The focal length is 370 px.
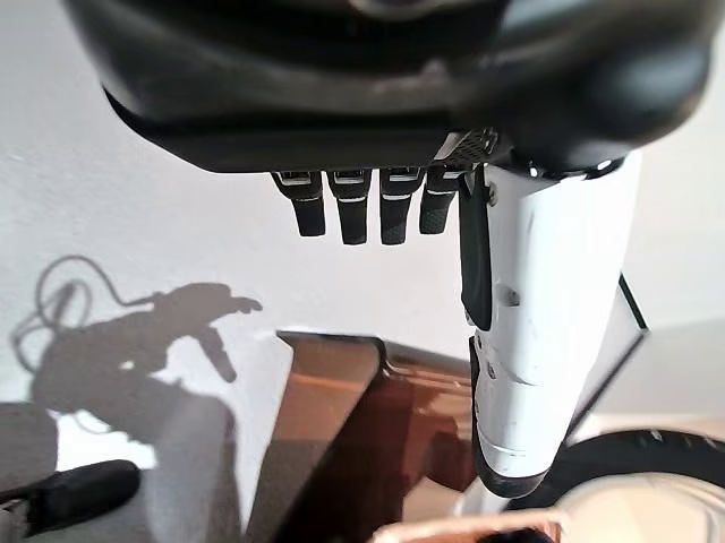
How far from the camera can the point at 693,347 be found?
114.6 cm

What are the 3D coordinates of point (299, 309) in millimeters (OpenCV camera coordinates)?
(-144, 80, 703)

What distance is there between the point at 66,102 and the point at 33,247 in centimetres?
23.7

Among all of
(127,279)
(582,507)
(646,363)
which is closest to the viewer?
(582,507)

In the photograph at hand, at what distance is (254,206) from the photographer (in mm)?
701

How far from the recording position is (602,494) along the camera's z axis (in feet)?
1.45

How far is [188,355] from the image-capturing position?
0.58 meters

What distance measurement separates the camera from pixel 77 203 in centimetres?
54.9

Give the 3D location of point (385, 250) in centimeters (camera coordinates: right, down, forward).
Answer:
(2.5, -4.0, 85.4)

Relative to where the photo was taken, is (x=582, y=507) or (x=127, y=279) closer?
(x=582, y=507)

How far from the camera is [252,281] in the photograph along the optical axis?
666 millimetres

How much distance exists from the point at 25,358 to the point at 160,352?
15.6 centimetres

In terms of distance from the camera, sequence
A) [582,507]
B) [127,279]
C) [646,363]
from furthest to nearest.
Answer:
[646,363]
[127,279]
[582,507]

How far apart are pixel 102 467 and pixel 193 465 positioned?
12.0 centimetres

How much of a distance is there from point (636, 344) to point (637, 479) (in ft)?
3.45

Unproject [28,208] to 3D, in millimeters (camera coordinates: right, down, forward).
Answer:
(-488, -84, 515)

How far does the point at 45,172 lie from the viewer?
53.5 cm

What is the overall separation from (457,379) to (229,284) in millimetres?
420

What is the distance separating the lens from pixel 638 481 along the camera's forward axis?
473mm

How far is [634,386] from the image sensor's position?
1081 mm

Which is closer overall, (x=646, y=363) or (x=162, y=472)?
(x=162, y=472)

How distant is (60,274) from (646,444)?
2.788 feet
